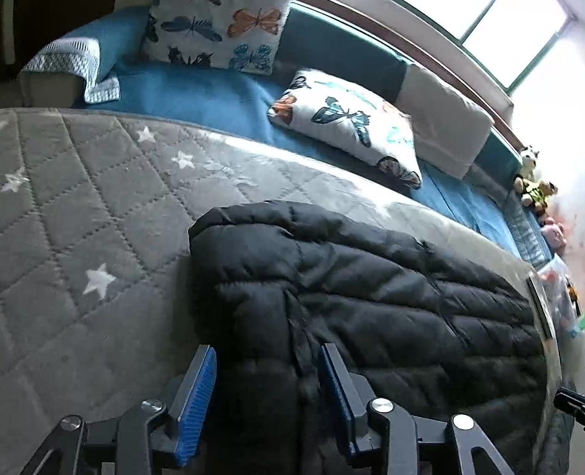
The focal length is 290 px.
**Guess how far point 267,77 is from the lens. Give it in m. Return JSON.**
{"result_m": 1.203}

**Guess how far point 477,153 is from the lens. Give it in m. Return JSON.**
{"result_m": 1.398}

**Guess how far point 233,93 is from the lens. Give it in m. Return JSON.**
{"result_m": 1.018}

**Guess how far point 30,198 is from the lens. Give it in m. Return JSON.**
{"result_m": 0.156}

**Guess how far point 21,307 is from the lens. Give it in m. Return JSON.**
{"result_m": 0.115}

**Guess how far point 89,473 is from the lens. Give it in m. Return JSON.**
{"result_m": 0.041}

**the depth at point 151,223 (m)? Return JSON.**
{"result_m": 0.191}

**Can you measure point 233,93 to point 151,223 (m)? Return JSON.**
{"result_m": 1.006}

